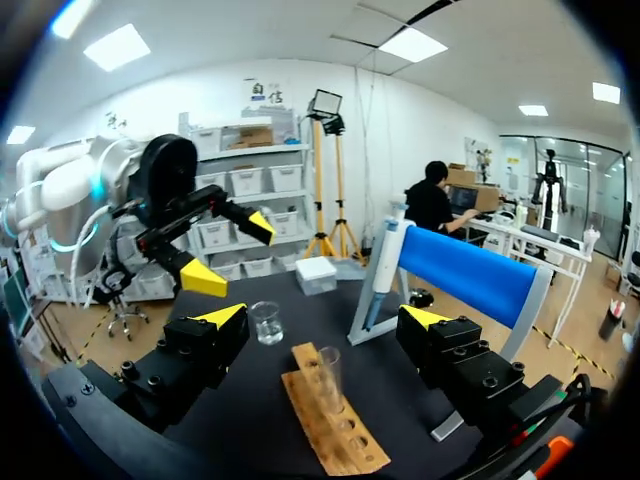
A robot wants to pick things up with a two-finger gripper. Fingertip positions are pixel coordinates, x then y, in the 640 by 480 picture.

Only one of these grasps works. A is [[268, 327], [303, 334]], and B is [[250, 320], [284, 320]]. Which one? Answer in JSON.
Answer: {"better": "B", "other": "finger_hits_object"}

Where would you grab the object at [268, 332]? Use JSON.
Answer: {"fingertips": [[249, 323], [285, 315]]}

